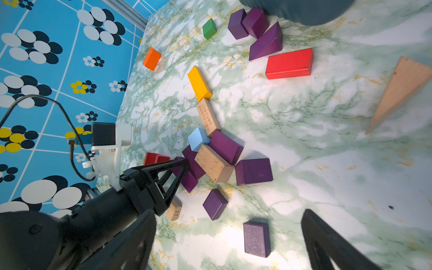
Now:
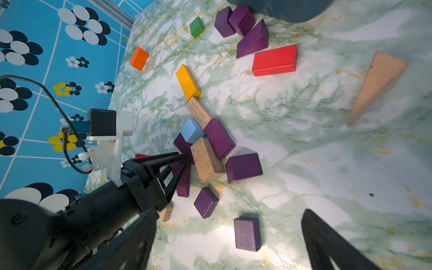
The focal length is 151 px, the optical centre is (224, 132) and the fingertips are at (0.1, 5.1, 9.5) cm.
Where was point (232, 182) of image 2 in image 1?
[242, 185]
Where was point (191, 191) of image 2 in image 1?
[200, 192]
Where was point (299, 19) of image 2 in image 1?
[316, 22]
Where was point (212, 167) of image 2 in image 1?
[220, 171]
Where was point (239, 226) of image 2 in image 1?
[249, 230]
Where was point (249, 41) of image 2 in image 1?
[263, 43]
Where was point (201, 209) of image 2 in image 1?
[210, 210]
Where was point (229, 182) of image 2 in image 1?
[239, 185]
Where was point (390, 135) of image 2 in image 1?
[413, 145]
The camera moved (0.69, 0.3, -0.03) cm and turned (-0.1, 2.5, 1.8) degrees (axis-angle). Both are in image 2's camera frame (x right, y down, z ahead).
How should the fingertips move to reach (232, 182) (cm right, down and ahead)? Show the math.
Same point in image 1: (242, 185)
Lens distortion: small
Without the rotation = (242, 185) rotated by (0.1, -2.5, -1.8) degrees = (237, 184)
Disparity in x = 237 - 232 = 5 px, too small to triangulate
Depth by eye: about 20.9 cm
Right of the camera: about 1.1 cm
Down from the camera: about 6.5 cm
From the fingertips = (right, down, depth) - fingertips = (1.1, 6.5, 20.9) - (0.1, 5.1, 9.5) = (1.0, 1.4, 11.4) cm
Between the fingers? no
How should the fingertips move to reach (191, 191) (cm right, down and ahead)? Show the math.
Same point in image 1: (200, 192)
Lens distortion: small
Without the rotation = (200, 192) rotated by (0.1, -2.5, -1.8) degrees = (195, 193)
Disparity in x = 195 - 191 = 4 px, too small to triangulate
Depth by eye: about 26.3 cm
Right of the camera: about -5.7 cm
Down from the camera: about 9.6 cm
From the fingertips = (right, down, depth) - fingertips = (-5.7, 9.6, 26.3) - (0.1, 5.1, 9.5) = (-5.8, 4.5, 16.8) cm
Between the fingers? no
